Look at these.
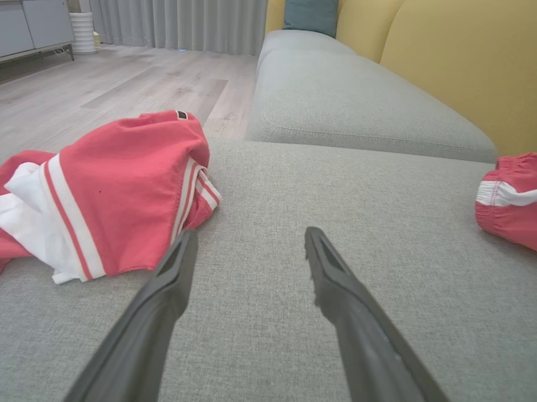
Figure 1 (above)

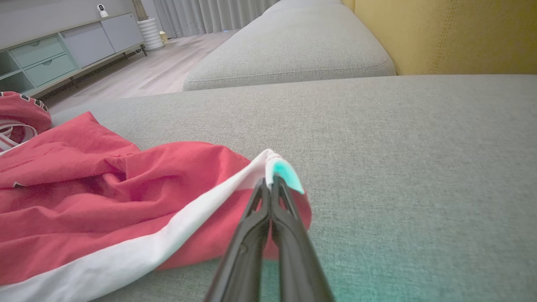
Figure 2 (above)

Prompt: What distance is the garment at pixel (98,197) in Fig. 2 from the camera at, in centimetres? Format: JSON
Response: {"value_cm": 14.3}

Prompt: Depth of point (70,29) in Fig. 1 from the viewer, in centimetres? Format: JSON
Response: {"value_cm": 233.9}

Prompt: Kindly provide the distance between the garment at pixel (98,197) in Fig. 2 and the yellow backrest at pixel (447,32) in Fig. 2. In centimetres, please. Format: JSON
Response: {"value_cm": 55.8}

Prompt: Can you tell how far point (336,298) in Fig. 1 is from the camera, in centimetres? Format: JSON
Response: {"value_cm": 7.7}

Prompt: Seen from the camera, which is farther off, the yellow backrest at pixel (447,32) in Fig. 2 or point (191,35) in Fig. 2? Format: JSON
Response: {"value": "point (191,35) in Fig. 2"}

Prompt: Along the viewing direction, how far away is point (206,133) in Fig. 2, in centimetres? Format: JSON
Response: {"value_cm": 23.8}

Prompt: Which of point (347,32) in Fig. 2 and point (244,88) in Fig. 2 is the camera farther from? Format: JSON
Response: {"value": "point (347,32) in Fig. 2"}

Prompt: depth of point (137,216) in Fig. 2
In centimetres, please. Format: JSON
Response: {"value_cm": 13.2}

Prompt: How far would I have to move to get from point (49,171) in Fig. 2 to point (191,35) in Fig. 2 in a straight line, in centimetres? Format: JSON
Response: {"value_cm": 412.1}

